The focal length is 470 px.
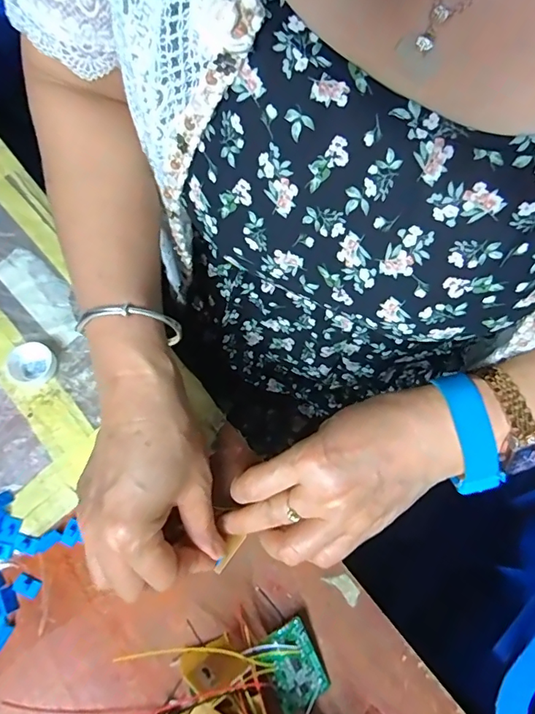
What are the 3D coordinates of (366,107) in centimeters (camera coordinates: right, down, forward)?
(4.0, -10.0, 18.4)

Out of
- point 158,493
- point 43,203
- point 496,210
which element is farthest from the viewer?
point 43,203

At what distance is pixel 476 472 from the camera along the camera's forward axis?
0.273 m

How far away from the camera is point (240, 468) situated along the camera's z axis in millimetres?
332

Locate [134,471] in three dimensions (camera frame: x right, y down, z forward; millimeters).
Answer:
(-68, 59, 249)

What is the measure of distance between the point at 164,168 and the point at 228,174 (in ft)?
0.128

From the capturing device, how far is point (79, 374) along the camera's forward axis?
1.172ft

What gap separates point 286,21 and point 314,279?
0.113 metres

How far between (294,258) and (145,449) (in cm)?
12.7

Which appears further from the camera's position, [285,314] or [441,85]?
[285,314]

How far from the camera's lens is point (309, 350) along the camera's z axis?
37.1 centimetres

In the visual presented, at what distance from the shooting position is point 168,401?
0.264 meters

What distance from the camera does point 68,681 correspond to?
0.296 metres

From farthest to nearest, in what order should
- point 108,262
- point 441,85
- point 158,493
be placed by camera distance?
point 108,262 → point 158,493 → point 441,85

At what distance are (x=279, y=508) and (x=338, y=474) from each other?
4.5 cm

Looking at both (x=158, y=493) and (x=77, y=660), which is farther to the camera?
(x=77, y=660)

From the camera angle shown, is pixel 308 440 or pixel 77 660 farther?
pixel 77 660

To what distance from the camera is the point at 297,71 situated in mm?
183

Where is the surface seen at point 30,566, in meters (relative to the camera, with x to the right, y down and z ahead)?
(-0.153, 0.135, 0.317)

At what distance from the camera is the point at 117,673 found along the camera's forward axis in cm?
29.5

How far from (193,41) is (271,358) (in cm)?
25.6

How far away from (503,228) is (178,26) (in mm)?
155

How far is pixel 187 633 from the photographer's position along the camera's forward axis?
0.298m
